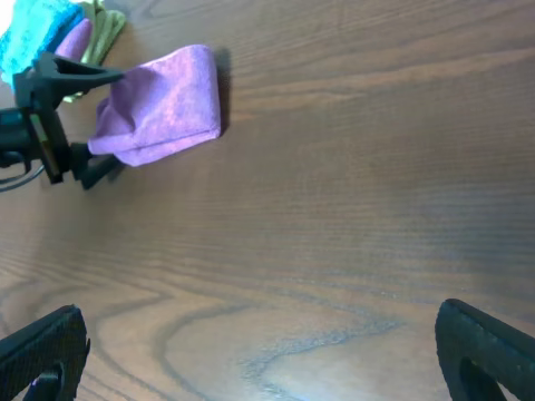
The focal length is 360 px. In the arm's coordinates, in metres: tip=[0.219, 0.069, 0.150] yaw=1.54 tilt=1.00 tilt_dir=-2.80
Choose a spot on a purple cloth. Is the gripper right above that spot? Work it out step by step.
Purple cloth: pixel (158, 111)
Where the gripper would land: (384, 360)
Gap right in the picture ~ -0.187 m
Gap up in the picture ~ 0.242 m
Picture right, in the arm's axes = (cos(yaw), sin(yaw)) = (cos(1.54), sin(1.54)) = (0.031, 1.000)
Picture up, in the arm's axes = (-sin(yaw), cos(yaw)) = (-1.000, 0.031)
Move = gap right * picture right + gap up * picture up = -0.187 * (0.031, 1.000) + 0.242 * (-1.000, 0.031) = (-0.248, -0.179) m
Target = tip + move = (0.219, 0.069) + (-0.248, -0.179) = (-0.029, -0.110) m
Distance to move = sqrt((-0.248)**2 + (-0.179)**2) = 0.306 m
Lined up (within 0.02 m)? 0.306 >= 0.02, so no
